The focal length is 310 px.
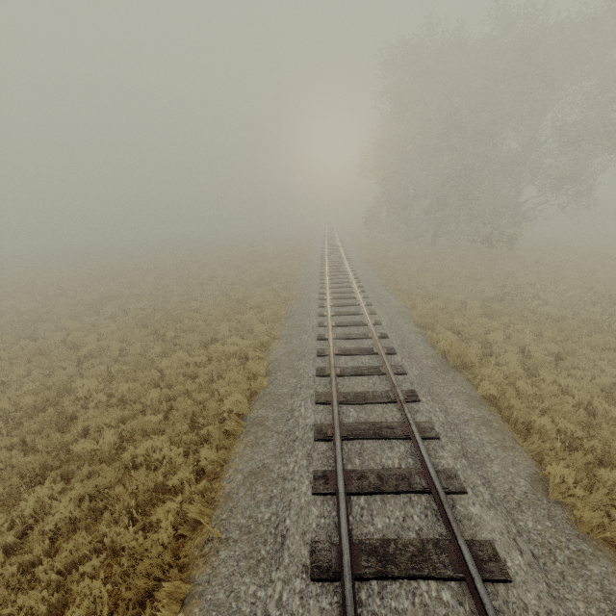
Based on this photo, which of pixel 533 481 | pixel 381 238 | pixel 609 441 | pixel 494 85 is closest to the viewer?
pixel 533 481

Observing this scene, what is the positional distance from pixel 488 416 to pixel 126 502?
757 cm

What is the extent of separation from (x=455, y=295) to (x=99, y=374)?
1546 centimetres

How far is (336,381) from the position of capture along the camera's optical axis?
26.9ft

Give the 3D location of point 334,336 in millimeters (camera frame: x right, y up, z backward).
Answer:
(947, -1016, -11016)

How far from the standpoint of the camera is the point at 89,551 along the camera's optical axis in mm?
4977

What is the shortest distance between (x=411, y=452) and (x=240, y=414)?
14.3 feet

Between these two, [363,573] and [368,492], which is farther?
[368,492]

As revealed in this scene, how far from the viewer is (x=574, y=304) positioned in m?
13.8

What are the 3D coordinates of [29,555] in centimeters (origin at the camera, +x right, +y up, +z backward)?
(-436, -388, -482)

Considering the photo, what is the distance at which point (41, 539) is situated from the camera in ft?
16.7

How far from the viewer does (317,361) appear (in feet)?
31.0

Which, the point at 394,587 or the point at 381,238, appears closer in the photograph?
the point at 394,587

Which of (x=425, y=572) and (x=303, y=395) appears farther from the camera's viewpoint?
(x=303, y=395)

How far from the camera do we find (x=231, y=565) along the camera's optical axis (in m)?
4.31

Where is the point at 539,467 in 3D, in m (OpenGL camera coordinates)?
(4.42, -3.04, -5.88)

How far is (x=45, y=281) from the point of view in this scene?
2555 cm

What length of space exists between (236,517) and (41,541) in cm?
327

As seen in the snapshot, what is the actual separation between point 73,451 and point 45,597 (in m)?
3.79

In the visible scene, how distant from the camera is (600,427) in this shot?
6.78m

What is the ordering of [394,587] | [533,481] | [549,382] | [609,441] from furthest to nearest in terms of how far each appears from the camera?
[549,382] → [609,441] → [533,481] → [394,587]

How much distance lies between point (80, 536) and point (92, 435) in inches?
117
